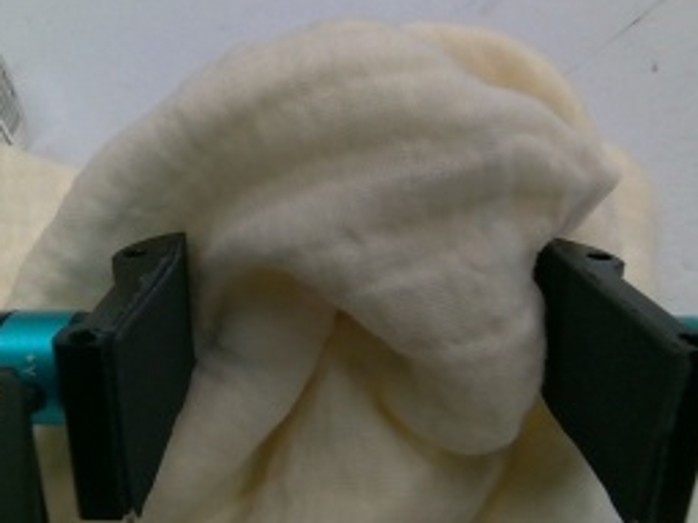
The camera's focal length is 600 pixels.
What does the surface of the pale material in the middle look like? It looks soft and finely woven, with loose folds and creases.
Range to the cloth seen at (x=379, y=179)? ~0.090 metres
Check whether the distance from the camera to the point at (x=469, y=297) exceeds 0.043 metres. yes
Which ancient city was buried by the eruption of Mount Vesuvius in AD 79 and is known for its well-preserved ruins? Pompeii was buried by that eruption.
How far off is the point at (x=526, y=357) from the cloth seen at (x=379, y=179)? ~0.035 metres
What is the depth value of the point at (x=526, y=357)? ~0.094 metres
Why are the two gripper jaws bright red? They aren't red; they're black.
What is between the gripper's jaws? A bunched-up cream cloth.
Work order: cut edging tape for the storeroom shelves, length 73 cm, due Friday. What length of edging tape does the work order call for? The work order calls for 73 cm of edging tape.
